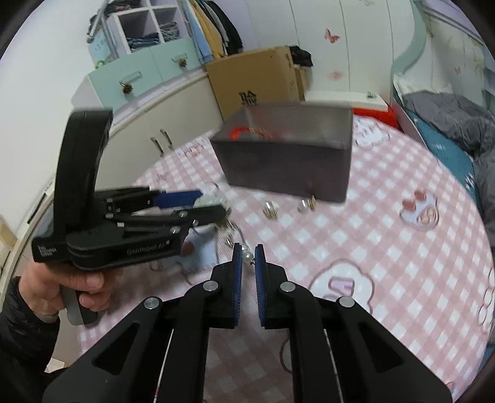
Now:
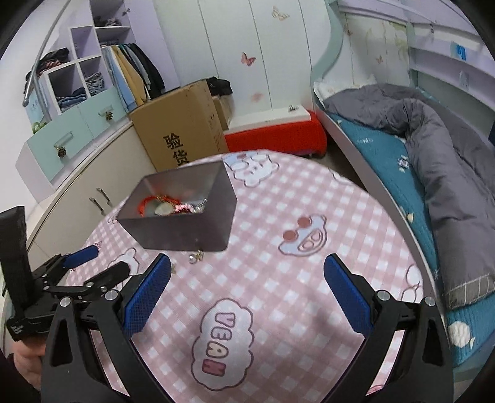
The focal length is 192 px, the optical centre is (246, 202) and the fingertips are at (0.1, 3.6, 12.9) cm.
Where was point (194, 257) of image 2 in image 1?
[307, 203]
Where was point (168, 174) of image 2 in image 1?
[272, 110]
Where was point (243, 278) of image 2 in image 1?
[365, 240]
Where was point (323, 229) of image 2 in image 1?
[435, 207]
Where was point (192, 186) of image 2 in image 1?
[298, 129]
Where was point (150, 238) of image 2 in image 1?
[241, 175]
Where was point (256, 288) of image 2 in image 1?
[379, 253]
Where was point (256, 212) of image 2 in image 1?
[373, 172]
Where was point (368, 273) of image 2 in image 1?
[467, 263]
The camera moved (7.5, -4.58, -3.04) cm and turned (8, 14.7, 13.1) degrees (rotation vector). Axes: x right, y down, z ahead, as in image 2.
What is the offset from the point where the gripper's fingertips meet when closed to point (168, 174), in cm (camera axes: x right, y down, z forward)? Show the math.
In image 1: (272, 110)
Lens distortion: too large to triangulate
Estimated depth: about 26.1 cm
Right of the camera: about -11.4 cm
Down from the camera: about -4.1 cm
From the fingertips = (right, down, depth) - fingertips = (-11.4, -4.1, 26.1) - (0.1, 3.6, 12.9) = (-11.5, -7.7, 13.2) cm
Would the fingertips close on that exact spot? no
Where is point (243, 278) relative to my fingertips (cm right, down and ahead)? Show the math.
In image 1: (365, 240)
Lens distortion: too large to triangulate
Estimated depth: about 18.8 cm
Right of the camera: about -0.4 cm
Down from the camera: about 8.0 cm
From the fingertips = (right, down, depth) - fingertips = (-0.4, 8.0, 18.8) - (0.1, 3.6, 12.9) = (-0.5, 4.4, 5.9) cm
Would the fingertips close on that exact spot? no
